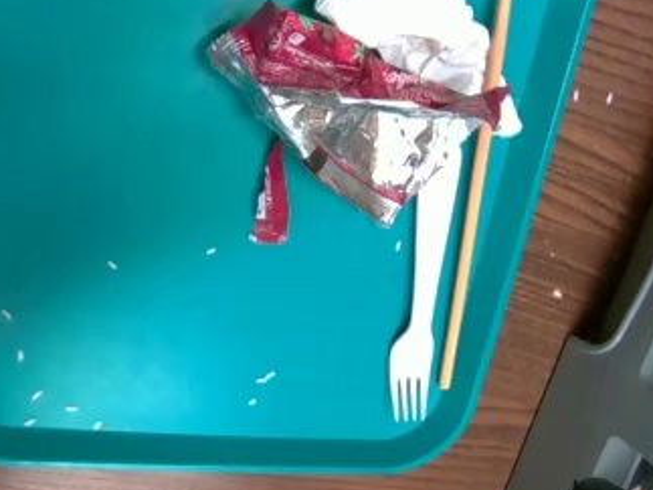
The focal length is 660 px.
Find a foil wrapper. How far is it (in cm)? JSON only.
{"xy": [379, 130], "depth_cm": 30.5}
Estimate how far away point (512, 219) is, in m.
0.35
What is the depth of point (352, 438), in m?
0.39
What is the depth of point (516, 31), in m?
0.32
